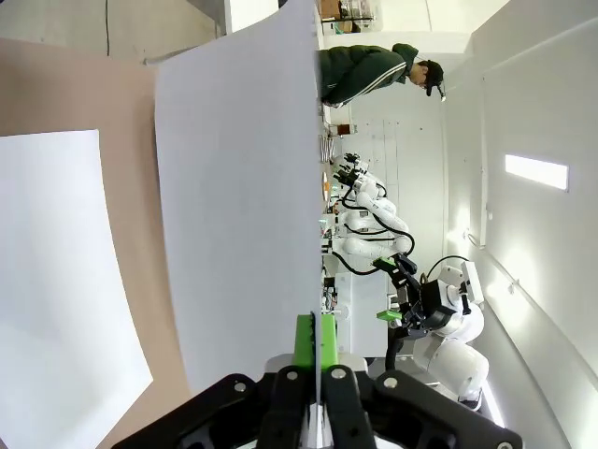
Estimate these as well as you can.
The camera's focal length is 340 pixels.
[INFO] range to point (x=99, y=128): 29.3 cm
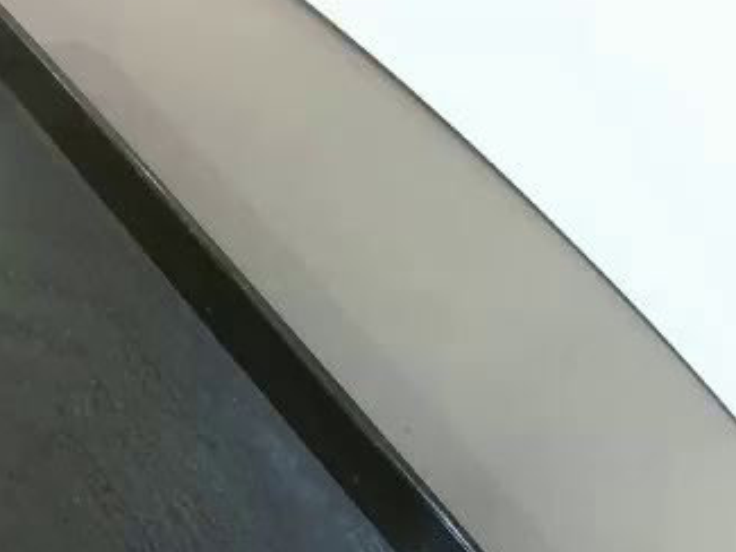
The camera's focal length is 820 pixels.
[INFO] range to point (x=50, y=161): 27.5 cm
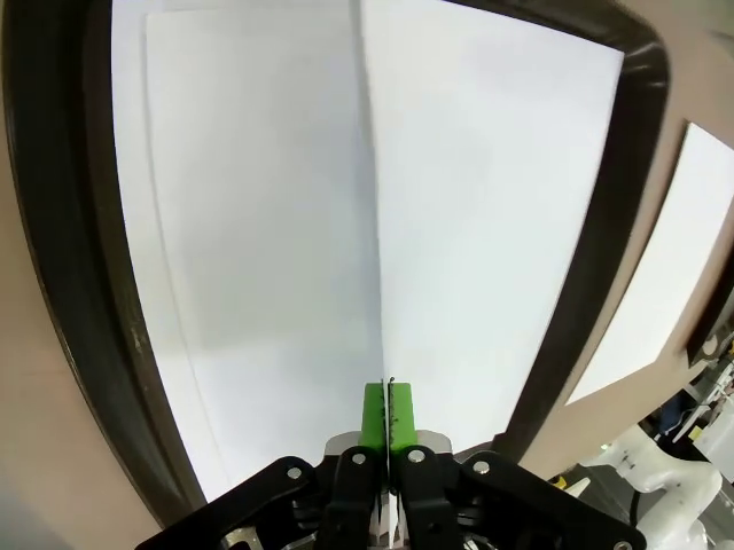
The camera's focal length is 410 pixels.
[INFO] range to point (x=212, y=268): 15.1 cm
